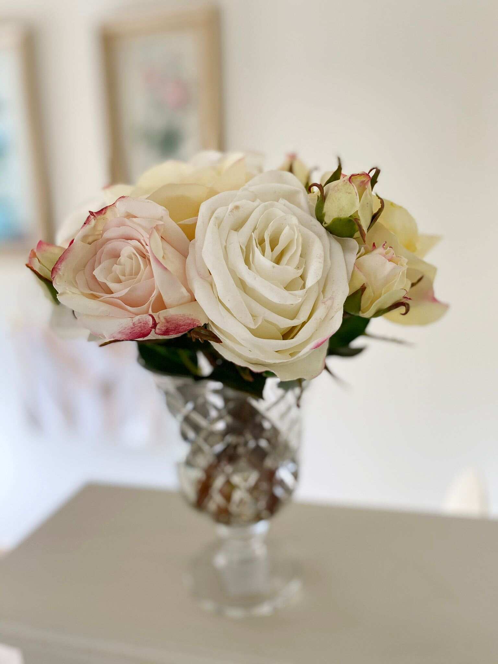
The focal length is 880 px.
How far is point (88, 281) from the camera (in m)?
0.471
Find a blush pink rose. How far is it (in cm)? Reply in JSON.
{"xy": [128, 273], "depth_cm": 46.3}
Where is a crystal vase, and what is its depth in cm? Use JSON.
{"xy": [239, 489], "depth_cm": 59.0}
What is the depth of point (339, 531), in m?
0.697
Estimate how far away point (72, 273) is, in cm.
47.0
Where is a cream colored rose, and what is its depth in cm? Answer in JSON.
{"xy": [270, 276], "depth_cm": 45.3}
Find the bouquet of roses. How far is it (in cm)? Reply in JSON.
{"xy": [240, 268], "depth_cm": 44.9}
